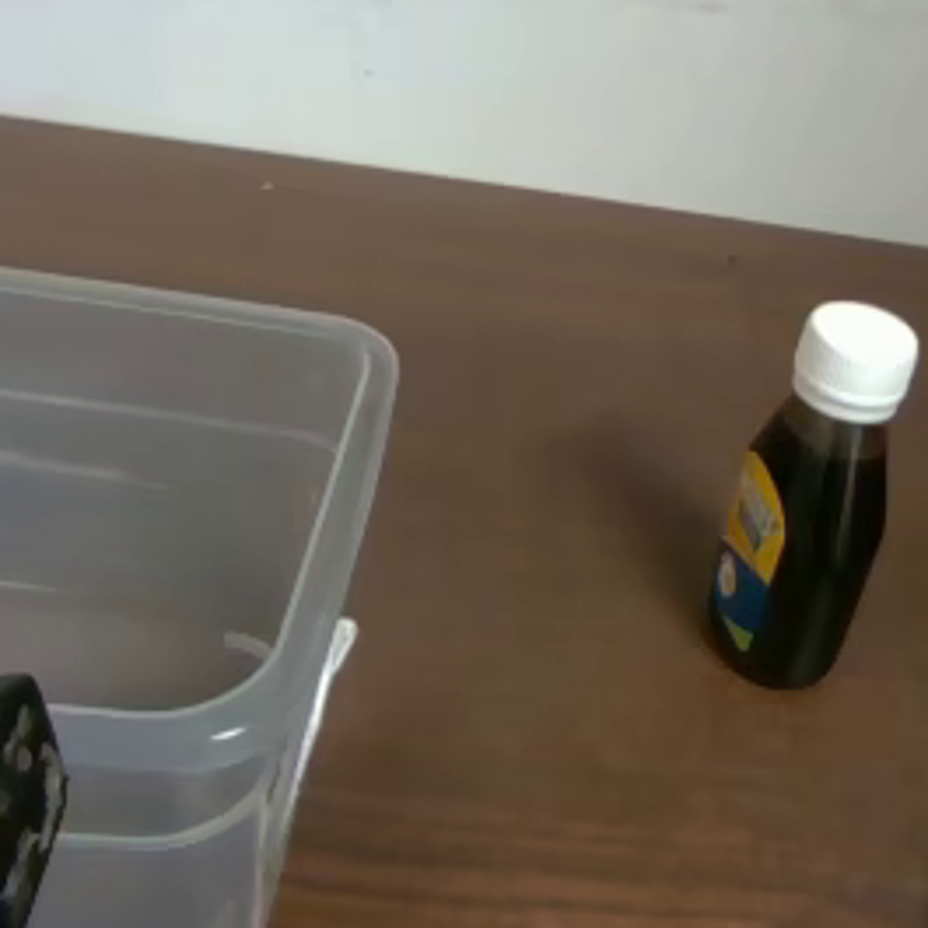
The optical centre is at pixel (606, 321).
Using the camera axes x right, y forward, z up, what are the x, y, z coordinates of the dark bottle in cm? 5.5, 30.9, -5.3
